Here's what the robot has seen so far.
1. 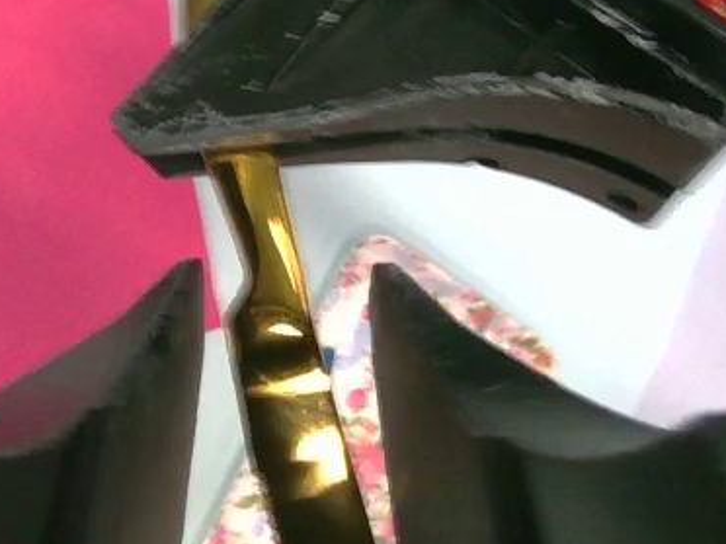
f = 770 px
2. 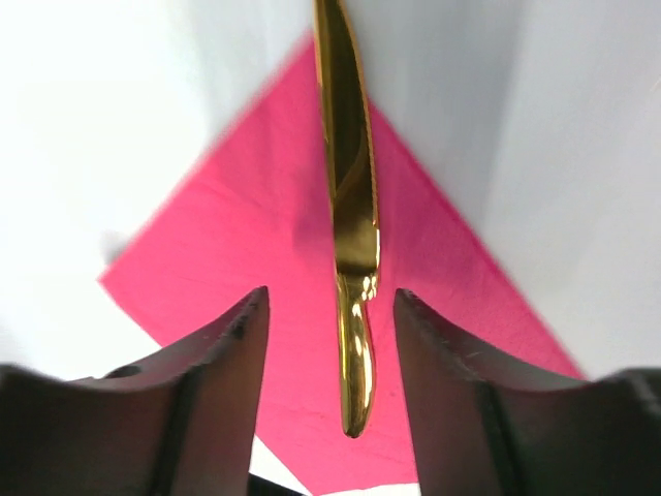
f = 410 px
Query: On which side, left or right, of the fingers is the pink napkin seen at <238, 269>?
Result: left
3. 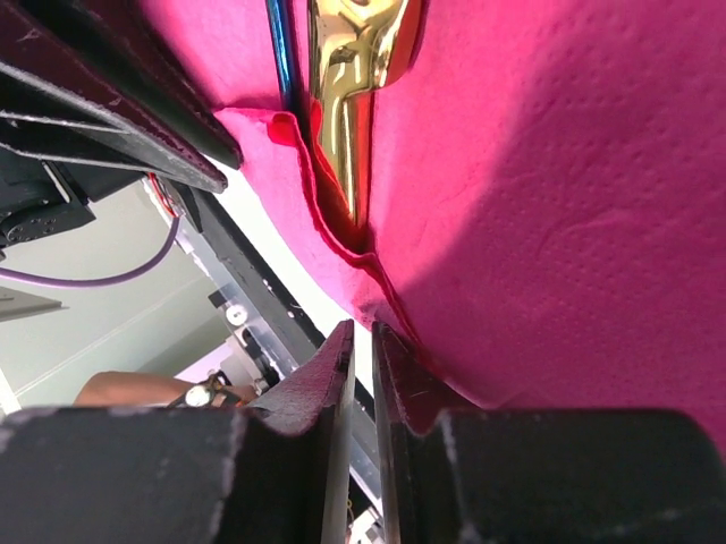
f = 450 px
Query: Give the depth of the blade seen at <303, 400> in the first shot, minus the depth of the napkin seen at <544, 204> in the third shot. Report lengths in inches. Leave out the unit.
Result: 3.1
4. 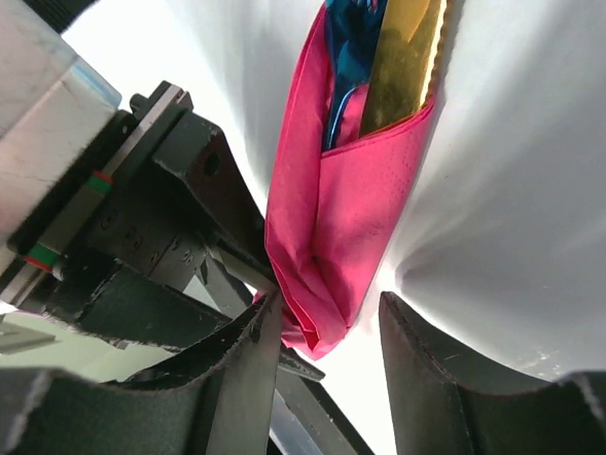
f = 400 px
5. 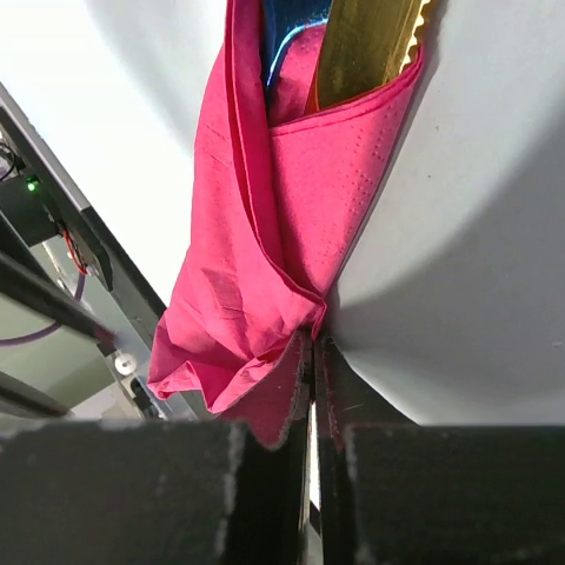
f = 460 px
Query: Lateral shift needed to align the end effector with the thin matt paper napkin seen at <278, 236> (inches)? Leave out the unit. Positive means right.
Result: -0.4
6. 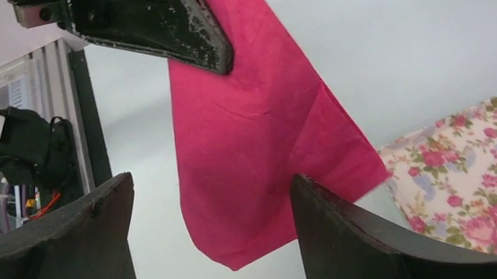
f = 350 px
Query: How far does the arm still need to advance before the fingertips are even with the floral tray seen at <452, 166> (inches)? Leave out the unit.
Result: 6.6
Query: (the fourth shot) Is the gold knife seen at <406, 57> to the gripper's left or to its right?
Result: right
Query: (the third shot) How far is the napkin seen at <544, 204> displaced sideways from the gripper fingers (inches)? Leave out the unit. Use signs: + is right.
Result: 1.0
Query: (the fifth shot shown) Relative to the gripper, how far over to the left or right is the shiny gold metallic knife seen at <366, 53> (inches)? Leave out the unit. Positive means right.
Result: 0.4
